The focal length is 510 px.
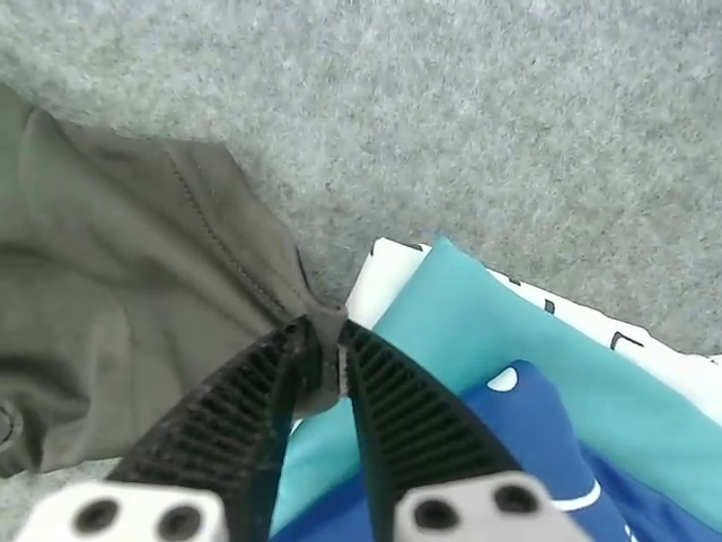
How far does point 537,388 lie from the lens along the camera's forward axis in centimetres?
15.9

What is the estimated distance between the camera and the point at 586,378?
0.172 metres

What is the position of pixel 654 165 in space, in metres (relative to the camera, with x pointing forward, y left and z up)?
(0.189, -0.110, 0.037)

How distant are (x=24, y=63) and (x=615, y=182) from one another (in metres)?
0.201

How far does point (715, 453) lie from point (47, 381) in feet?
0.738

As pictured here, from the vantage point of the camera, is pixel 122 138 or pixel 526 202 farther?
pixel 526 202

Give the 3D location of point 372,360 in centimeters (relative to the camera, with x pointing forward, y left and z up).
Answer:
(11.4, -0.4, -2.1)

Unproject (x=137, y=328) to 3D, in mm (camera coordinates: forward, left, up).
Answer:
(169, 72, -21)

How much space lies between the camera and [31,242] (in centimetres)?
15.9

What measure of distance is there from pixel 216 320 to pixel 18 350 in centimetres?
6.4

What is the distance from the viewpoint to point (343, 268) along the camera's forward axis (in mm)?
182

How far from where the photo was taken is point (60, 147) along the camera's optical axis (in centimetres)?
15.4

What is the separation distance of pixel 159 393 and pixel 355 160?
0.102 meters

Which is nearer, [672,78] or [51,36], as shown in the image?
[51,36]

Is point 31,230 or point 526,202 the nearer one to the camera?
point 31,230

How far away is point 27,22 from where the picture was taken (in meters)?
0.153

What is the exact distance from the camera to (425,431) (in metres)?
0.093

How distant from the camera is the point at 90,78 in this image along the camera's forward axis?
159mm

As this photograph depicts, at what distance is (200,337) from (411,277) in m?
0.073

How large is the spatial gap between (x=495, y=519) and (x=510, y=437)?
0.088 m

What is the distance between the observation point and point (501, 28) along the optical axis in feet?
0.561
